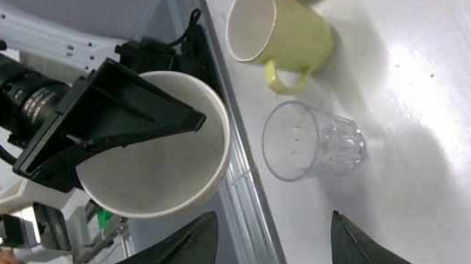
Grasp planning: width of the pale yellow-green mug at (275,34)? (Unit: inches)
3.3
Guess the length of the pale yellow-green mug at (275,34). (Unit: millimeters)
119
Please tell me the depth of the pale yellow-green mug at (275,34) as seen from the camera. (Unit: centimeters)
35.2
